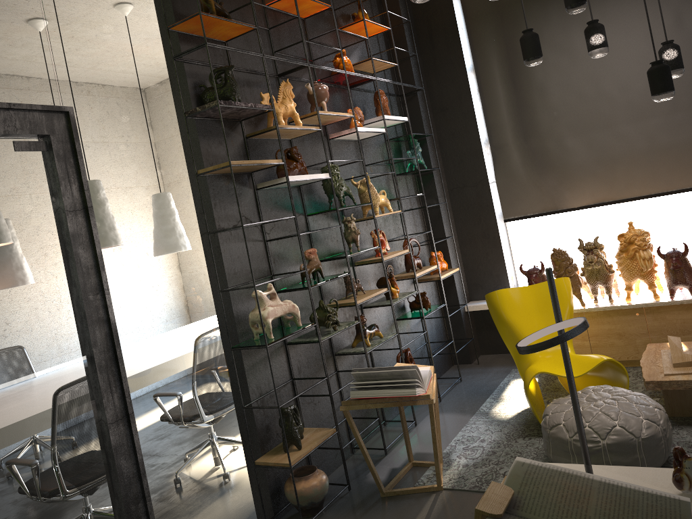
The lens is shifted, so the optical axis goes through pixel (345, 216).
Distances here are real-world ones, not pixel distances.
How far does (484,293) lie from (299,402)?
2825mm

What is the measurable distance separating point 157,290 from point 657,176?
14.0 feet

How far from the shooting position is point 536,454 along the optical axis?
59.2 inches

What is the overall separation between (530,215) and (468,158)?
831 millimetres

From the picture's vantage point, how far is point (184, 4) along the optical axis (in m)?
3.56

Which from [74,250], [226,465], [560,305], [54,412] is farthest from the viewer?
[560,305]

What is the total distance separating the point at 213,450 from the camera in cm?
325

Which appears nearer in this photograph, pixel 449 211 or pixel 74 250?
pixel 74 250

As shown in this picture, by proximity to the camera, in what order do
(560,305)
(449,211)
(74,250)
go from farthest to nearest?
(449,211) → (560,305) → (74,250)

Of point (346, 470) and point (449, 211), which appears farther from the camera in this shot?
point (449, 211)

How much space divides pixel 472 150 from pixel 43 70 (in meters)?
4.15

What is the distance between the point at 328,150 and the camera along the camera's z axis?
4.65 meters

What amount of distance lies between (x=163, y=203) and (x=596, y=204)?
12.9 feet

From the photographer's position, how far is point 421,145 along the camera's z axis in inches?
233

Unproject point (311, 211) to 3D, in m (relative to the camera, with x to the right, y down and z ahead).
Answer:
(-0.25, -0.04, 4.32)

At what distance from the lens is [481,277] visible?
6043 mm

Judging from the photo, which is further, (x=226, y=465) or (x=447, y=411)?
(x=447, y=411)

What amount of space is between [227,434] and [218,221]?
1208 mm

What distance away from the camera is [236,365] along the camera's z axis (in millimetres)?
3496

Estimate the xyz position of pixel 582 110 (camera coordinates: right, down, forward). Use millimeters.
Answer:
(2135, -955, 5402)

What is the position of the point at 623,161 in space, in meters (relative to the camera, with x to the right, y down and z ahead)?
(2.45, -0.48, 5.27)

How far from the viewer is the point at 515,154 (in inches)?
226

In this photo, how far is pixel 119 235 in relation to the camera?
298 cm
